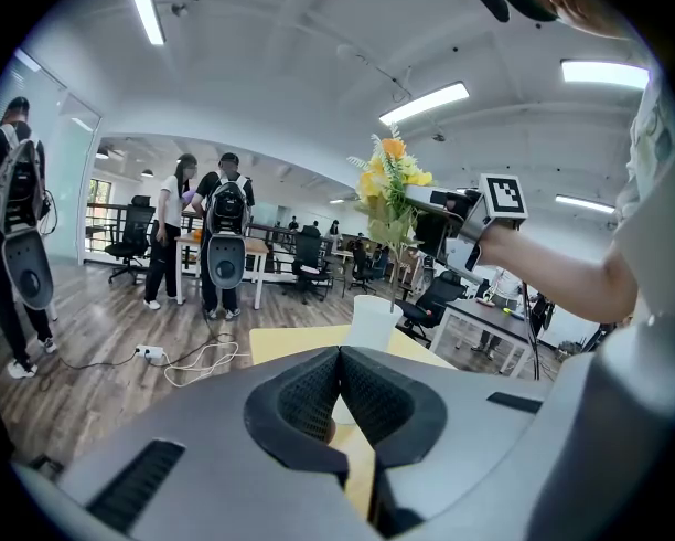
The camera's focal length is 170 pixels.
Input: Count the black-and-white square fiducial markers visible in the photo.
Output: One
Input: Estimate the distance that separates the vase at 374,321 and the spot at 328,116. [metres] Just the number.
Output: 4.16
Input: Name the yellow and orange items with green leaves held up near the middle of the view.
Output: Flowers
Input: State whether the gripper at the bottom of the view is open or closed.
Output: Closed
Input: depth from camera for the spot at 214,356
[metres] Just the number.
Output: 1.17
